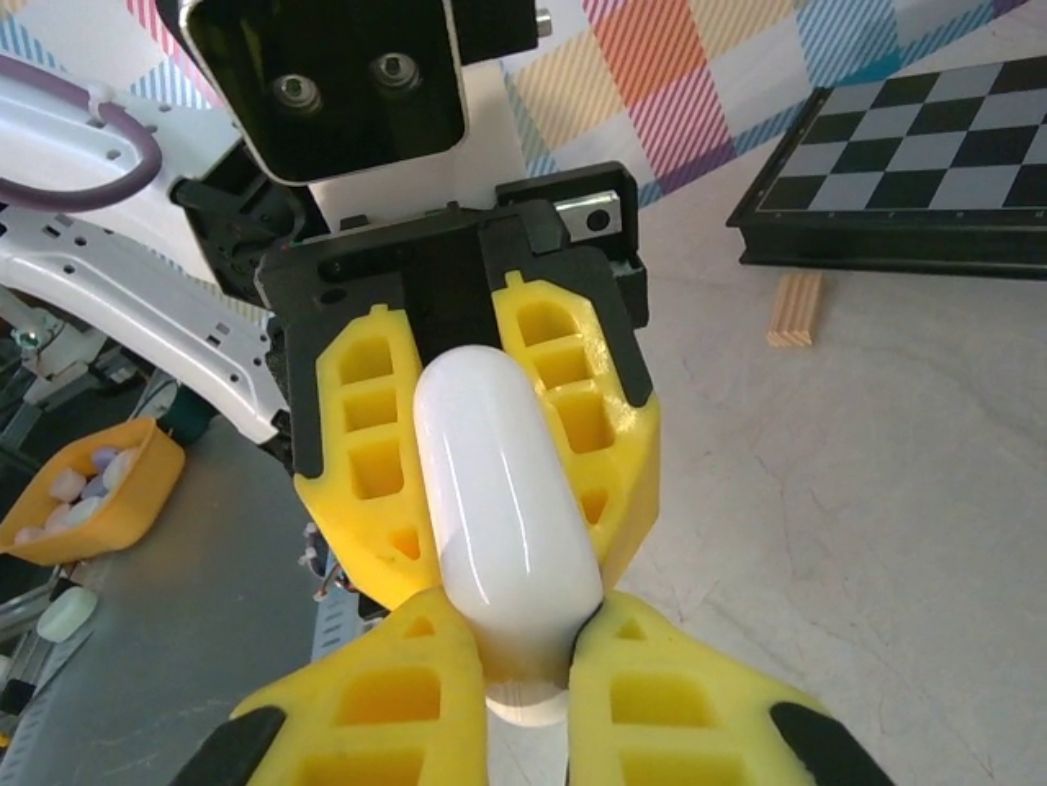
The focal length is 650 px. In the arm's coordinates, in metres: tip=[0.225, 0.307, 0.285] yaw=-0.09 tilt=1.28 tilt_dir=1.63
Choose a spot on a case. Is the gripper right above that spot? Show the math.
Case: pixel (499, 492)
Where the gripper would land: (526, 637)
Offset right in the image ≈ 0.005 m (measured parallel to the ground, though from here the point appears left of the landing spot)
Offset up in the image ≈ 0.011 m
Image right, in the arm's axes = (cos(yaw), sin(yaw)) = (cos(-0.09), sin(-0.09)) = (0.996, -0.090)
Image up, in the arm's axes = (-sin(yaw), cos(yaw)) = (0.090, 0.996)
Move = offset right · image right + offset up · image up = 0.005 · (0.996, -0.090) + 0.011 · (0.090, 0.996) = (0.006, 0.011) m
Target = tip + move = (0.225, 0.307) + (0.006, 0.011) = (0.231, 0.318) m
Length of the move = √(0.006² + 0.011²) = 0.013 m
Lined up (within 0.02 m)? 0.013 < 0.02, so yes
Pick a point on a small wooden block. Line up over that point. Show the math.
Small wooden block: pixel (797, 308)
Where the gripper would land: (526, 637)
Offset right in the image ≈ 0.093 m
Offset up in the image ≈ 0.326 m
Image right, in the arm's axes = (cos(yaw), sin(yaw)) = (cos(-0.09), sin(-0.09)) = (0.996, -0.090)
Image up, in the arm's axes = (-sin(yaw), cos(yaw)) = (0.090, 0.996)
Move = offset right · image right + offset up · image up = 0.093 · (0.996, -0.090) + 0.326 · (0.090, 0.996) = (0.122, 0.316) m
Target = tip + move = (0.225, 0.307) + (0.122, 0.316) = (0.347, 0.623) m
Length of the move = √(0.122² + 0.316²) = 0.339 m
Lined up before moving (within 0.02 m)? 0.339 ≥ 0.02, so no
